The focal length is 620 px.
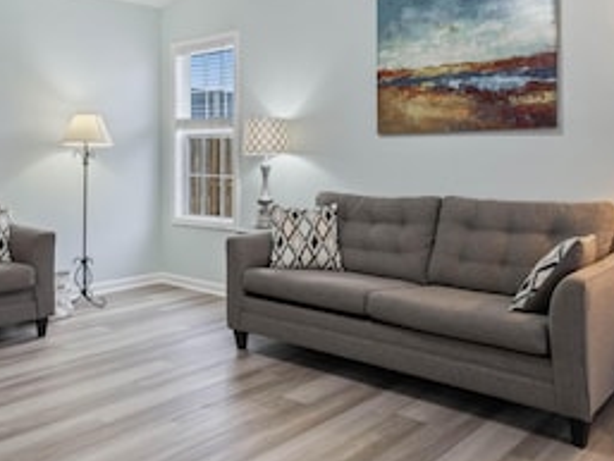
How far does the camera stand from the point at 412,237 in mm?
3651

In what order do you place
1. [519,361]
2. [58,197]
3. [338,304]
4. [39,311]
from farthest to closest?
[58,197], [39,311], [338,304], [519,361]

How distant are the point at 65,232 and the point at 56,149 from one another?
2.23ft

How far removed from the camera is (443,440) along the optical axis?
2.67m

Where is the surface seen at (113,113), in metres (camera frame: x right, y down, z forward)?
(-1.65, -1.04, 5.38)

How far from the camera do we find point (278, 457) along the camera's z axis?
2554 millimetres

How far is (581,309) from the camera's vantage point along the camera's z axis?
7.98 ft

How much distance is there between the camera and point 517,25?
132 inches

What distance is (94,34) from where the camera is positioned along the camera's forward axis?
517 cm

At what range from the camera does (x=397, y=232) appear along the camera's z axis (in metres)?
3.71

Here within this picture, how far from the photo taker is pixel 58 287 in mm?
4993

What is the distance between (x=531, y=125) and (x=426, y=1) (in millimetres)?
1039

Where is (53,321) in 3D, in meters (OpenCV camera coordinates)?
(-1.74, 0.59, 4.57)

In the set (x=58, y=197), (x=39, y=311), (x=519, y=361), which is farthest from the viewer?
(x=58, y=197)

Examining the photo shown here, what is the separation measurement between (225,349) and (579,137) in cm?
238

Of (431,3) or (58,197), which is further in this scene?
(58,197)

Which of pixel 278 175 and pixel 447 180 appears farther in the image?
pixel 278 175

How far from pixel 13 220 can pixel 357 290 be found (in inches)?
117

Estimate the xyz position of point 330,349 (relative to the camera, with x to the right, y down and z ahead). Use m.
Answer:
(0.14, 0.61, 3.44)

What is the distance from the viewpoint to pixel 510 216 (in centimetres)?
329

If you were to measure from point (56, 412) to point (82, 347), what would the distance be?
98 cm

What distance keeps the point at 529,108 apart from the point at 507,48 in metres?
0.37
